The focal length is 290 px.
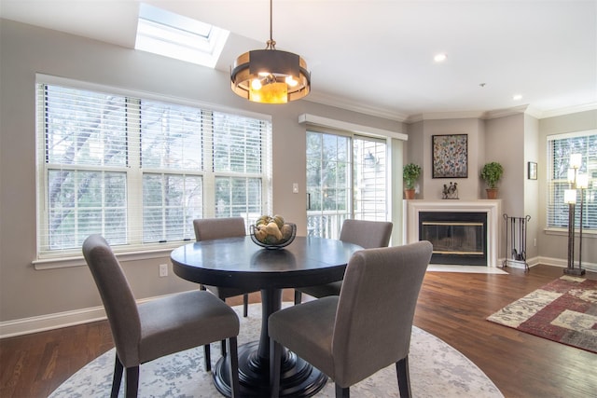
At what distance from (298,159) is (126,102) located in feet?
6.30

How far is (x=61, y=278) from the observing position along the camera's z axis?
241 centimetres

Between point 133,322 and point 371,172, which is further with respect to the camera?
point 371,172

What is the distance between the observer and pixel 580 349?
208 cm

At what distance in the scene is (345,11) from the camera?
2.17 metres

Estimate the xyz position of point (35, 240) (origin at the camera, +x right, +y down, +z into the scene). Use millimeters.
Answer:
(-2085, 326, 2322)

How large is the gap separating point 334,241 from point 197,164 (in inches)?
69.6

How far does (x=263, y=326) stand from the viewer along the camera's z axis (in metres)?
1.83

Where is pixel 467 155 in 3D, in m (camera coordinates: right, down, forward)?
(2.72, -0.70, 4.70)

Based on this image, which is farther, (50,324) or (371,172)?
(371,172)

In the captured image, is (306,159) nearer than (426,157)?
Yes

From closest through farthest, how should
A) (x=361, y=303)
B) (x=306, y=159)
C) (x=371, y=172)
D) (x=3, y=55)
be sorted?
(x=361, y=303), (x=3, y=55), (x=306, y=159), (x=371, y=172)

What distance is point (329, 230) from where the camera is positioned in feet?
13.7

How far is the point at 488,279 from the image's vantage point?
12.6 ft

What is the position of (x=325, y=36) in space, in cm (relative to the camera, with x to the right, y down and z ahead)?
(23, -140, 252)

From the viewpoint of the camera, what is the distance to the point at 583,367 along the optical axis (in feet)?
6.12

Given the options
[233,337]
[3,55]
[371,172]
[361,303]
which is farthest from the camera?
[371,172]

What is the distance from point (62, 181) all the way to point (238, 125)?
5.58ft

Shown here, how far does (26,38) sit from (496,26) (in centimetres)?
373

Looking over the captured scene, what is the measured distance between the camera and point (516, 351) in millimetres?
2043

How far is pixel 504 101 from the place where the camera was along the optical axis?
4164mm

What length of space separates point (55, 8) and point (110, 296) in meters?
2.28

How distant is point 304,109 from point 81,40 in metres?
2.33
